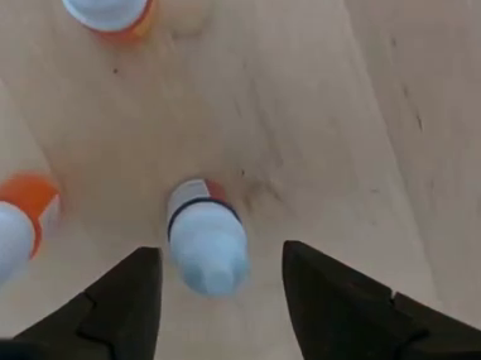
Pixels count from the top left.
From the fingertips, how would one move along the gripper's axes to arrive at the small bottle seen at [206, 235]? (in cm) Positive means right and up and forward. -0.6, 1.7, -2.1
